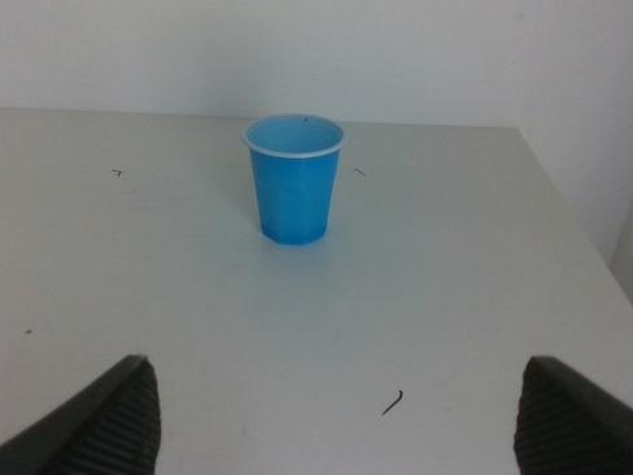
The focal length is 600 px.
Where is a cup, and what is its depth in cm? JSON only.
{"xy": [294, 178], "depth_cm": 39.1}
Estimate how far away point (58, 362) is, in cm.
33.1
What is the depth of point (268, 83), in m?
0.611
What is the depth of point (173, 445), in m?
0.286
